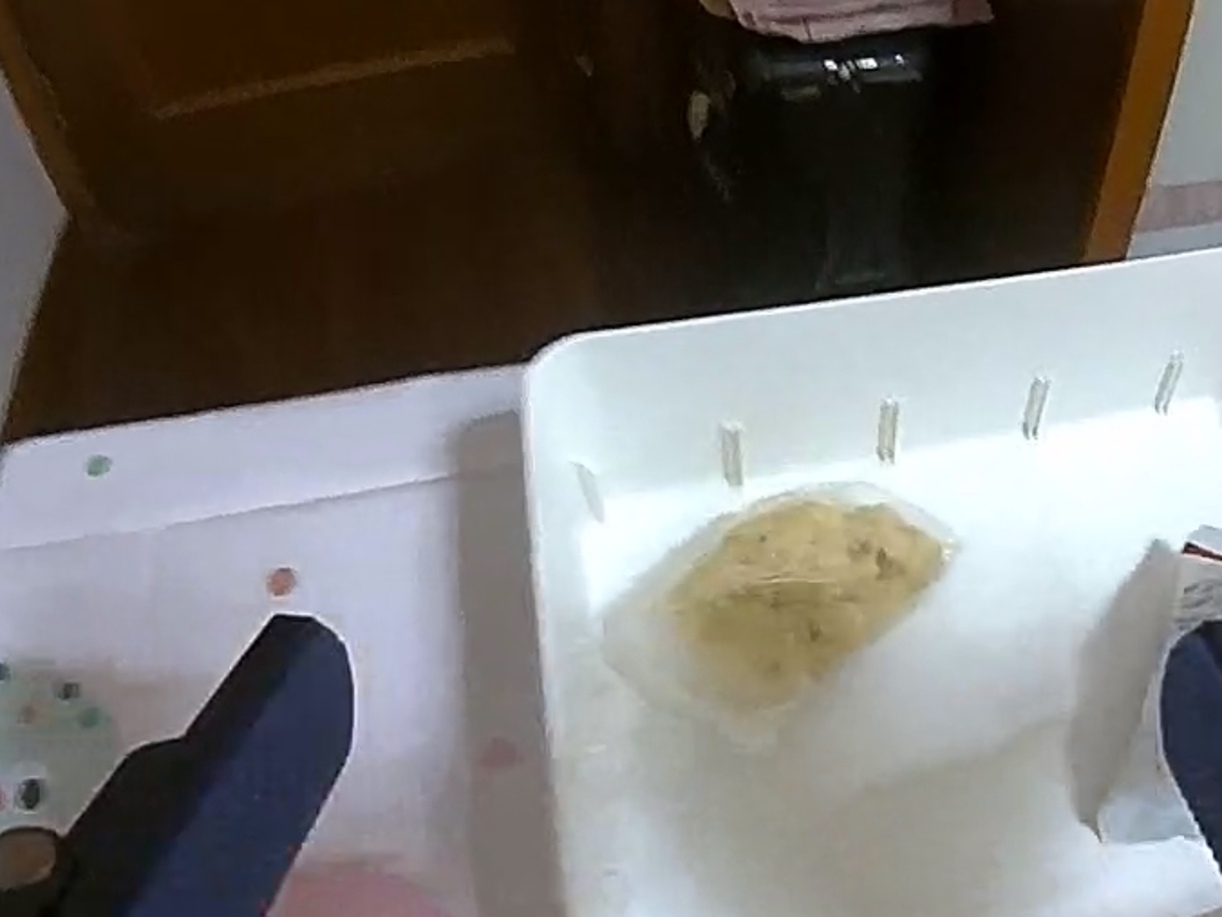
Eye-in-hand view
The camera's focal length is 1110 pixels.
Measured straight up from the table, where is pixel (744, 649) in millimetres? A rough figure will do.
25 mm

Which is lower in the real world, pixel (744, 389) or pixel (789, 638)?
pixel (789, 638)

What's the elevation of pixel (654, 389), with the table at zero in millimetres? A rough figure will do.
61 mm

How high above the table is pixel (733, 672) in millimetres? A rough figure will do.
20 mm

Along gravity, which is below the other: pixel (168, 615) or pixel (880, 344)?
pixel (168, 615)

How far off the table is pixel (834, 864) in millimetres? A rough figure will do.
0 mm

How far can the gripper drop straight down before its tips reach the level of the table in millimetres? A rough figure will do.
230 mm

